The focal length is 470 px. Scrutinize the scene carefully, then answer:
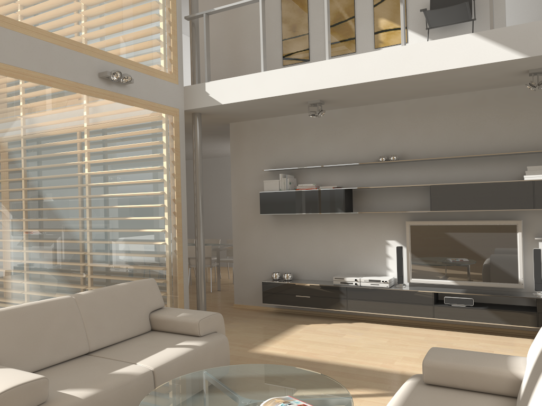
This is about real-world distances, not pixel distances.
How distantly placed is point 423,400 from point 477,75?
3395 mm

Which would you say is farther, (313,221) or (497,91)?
(313,221)

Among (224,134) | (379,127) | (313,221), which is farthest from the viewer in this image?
(224,134)

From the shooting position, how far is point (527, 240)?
199 inches

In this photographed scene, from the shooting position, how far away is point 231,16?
686cm

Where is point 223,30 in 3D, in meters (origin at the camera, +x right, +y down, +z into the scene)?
(-0.70, -2.55, 6.93)

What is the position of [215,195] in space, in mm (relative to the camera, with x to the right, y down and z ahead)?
(-1387, -191, 11658)

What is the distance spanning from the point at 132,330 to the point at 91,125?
2.10 m

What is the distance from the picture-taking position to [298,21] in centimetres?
634

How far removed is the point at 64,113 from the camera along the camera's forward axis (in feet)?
14.3

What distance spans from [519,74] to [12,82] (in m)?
4.68

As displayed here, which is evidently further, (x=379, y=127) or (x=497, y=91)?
(x=379, y=127)

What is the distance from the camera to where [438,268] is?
213 inches

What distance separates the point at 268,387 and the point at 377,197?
3.51m

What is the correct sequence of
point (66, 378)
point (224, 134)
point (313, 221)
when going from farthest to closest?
point (224, 134) > point (313, 221) > point (66, 378)

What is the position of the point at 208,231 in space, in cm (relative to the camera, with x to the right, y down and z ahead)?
(-156, 71, 1176)

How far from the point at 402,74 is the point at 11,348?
13.1ft

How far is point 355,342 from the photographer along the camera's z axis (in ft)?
16.2

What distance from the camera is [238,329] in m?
5.62

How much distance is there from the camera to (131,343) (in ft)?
11.9

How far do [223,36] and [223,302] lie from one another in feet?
13.1

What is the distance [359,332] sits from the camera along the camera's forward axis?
5319 mm

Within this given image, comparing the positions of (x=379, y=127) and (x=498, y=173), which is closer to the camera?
(x=498, y=173)
